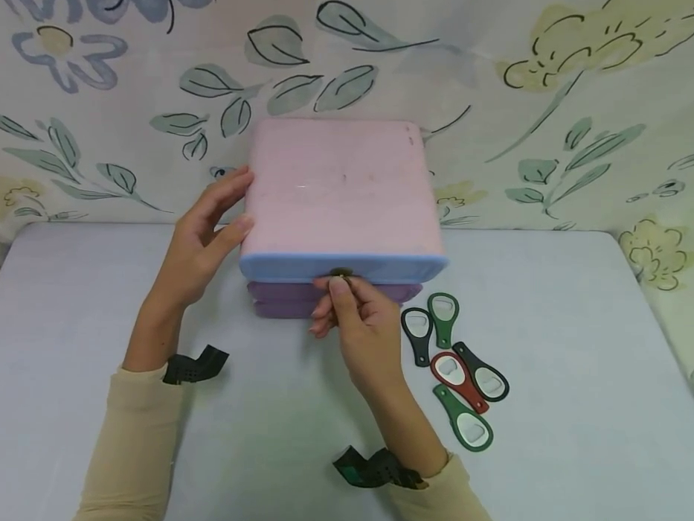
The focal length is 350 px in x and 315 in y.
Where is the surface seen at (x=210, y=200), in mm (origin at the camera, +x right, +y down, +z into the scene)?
(-133, -65, 327)

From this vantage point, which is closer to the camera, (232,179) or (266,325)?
(232,179)

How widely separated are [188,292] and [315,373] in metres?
0.236

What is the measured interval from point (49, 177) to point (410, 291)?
0.491 m

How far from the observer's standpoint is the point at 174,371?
1.119ft

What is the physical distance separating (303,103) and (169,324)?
0.292m

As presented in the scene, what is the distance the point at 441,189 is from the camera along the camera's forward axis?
1.602ft

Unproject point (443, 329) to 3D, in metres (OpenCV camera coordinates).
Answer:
(0.139, 0.112, 0.527)

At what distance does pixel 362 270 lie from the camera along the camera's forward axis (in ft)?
1.133

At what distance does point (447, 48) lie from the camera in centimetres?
32.8

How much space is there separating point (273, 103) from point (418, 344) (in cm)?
39.3

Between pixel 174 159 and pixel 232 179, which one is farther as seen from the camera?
pixel 174 159

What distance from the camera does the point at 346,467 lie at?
341mm

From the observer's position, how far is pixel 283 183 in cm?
35.0

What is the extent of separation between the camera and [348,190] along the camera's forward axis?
1.147ft

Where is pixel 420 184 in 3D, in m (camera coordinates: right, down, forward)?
(0.073, -0.085, 0.364)

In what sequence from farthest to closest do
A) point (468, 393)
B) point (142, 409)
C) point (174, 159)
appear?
point (468, 393) > point (174, 159) > point (142, 409)

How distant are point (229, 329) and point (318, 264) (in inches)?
9.26

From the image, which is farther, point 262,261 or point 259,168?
point 259,168

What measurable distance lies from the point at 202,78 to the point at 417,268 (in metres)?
0.286

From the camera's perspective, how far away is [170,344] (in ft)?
1.108

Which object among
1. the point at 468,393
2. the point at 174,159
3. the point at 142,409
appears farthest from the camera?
the point at 468,393

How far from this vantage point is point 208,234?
0.339 m
